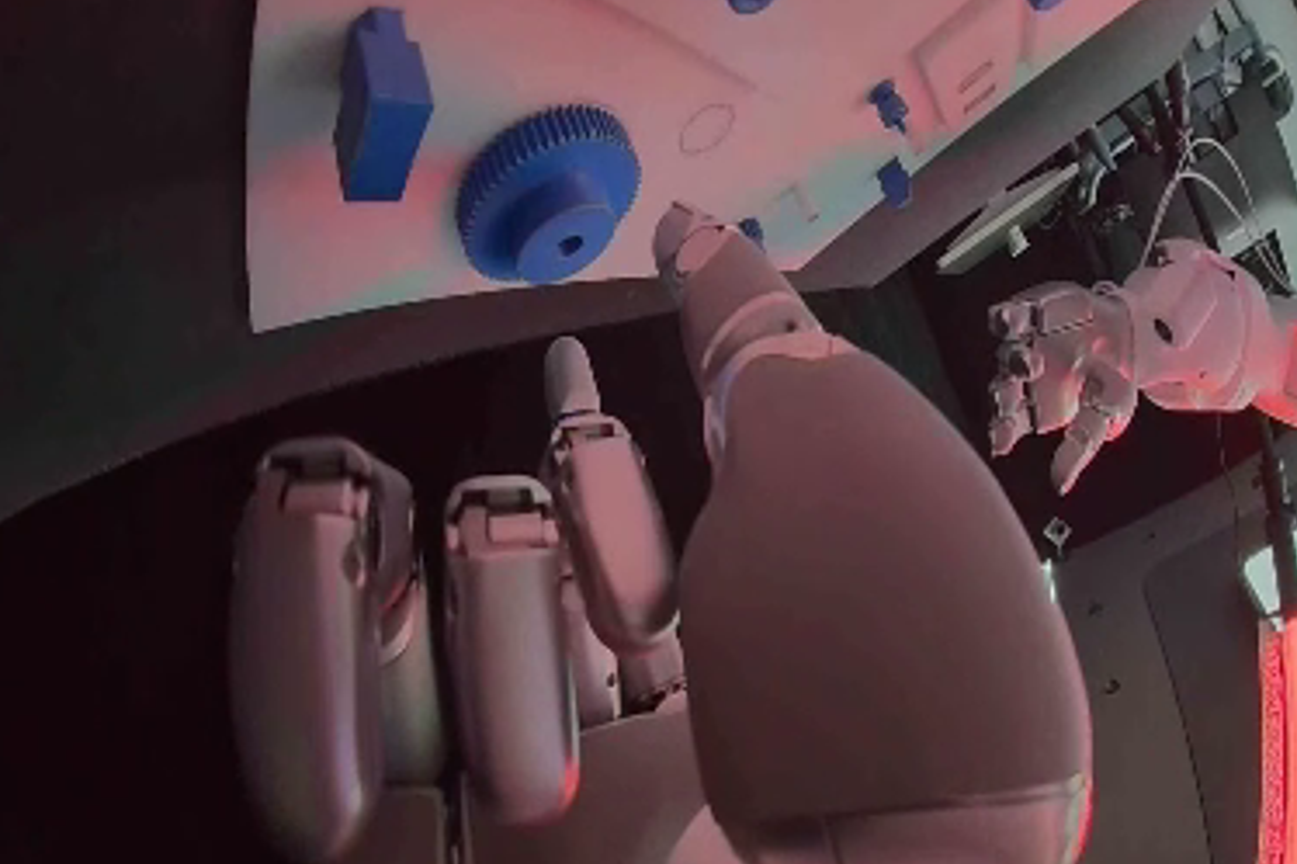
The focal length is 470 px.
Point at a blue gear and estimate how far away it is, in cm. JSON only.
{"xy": [546, 189], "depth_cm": 12.8}
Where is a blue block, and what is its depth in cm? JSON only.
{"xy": [383, 102], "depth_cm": 6.3}
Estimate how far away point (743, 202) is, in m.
0.240
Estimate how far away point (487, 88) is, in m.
0.099
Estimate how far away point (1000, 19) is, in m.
0.159
